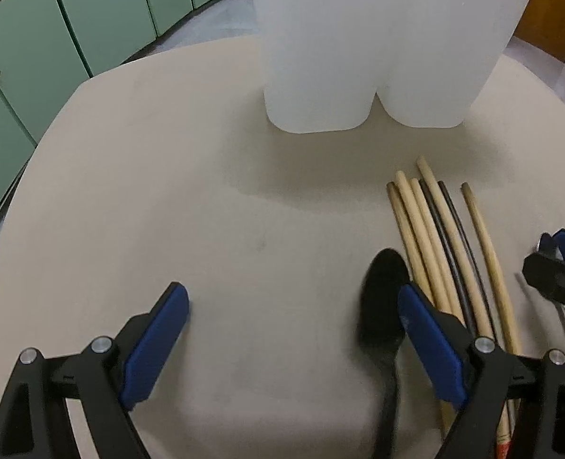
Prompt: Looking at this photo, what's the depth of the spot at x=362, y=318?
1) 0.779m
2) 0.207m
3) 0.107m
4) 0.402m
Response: 3

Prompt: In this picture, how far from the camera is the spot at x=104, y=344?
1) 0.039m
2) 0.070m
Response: 2

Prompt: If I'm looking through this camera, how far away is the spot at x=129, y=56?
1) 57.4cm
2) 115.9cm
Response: 2

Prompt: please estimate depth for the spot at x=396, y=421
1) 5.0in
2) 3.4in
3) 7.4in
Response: 2

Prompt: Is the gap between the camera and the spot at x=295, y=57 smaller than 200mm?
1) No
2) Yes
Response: 2

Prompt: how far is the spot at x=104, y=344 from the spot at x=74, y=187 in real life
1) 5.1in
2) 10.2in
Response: 1

